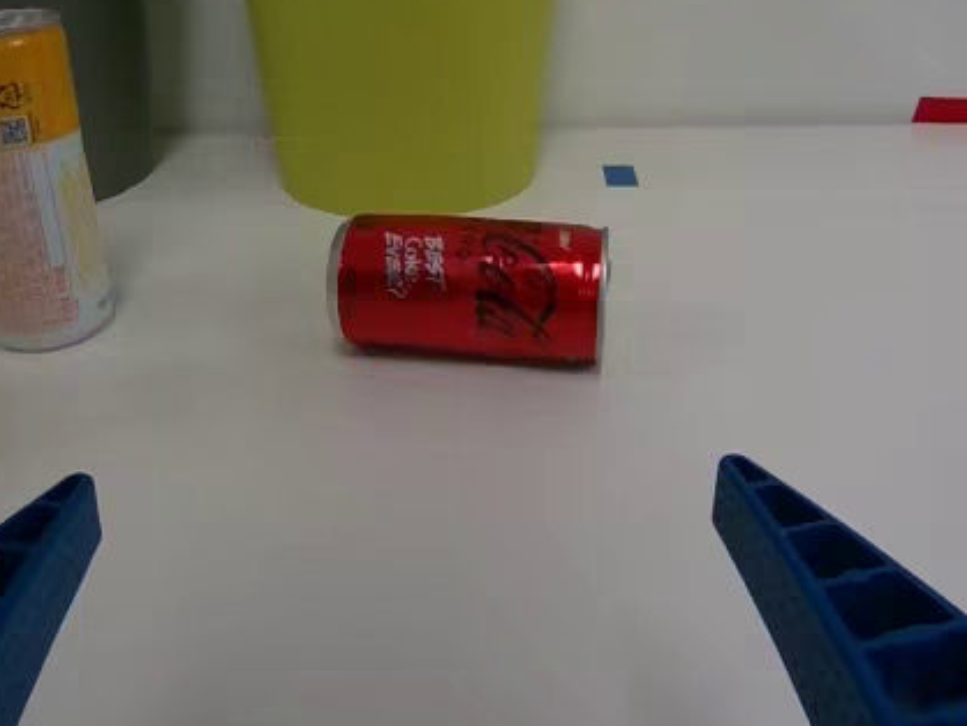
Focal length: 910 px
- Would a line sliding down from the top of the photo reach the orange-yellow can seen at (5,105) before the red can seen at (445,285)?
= yes
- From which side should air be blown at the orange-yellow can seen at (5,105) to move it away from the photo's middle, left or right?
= right
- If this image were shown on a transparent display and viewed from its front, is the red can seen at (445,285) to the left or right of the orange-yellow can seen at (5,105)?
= right
